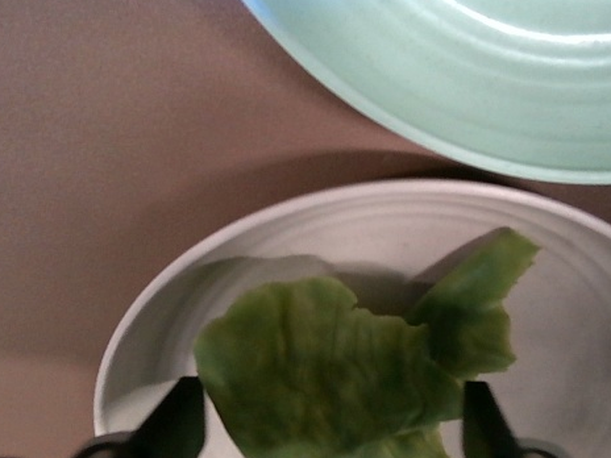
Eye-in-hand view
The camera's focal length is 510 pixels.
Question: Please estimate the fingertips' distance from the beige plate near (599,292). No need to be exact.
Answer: Roughly 9cm

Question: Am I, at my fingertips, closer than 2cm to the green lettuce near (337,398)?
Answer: No

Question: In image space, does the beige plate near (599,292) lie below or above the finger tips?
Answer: Above

